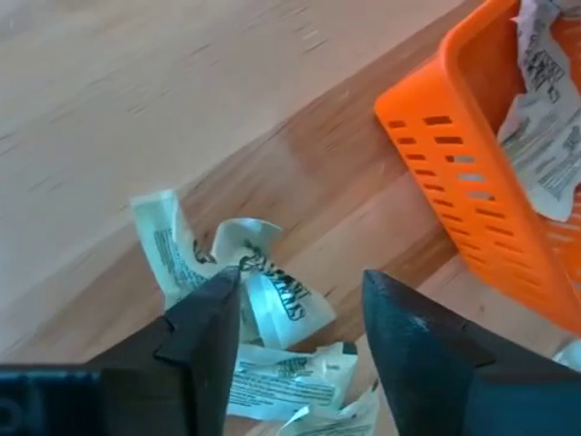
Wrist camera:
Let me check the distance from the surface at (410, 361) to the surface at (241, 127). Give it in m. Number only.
0.094

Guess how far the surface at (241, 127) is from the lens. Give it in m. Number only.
0.138

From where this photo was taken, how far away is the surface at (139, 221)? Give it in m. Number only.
0.126

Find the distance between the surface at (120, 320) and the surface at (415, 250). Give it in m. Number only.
0.118

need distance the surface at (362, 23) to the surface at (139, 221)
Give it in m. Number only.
0.111

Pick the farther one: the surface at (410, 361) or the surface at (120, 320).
surface at (120, 320)

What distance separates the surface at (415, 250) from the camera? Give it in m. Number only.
0.167

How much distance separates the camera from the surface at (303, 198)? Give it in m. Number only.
0.148

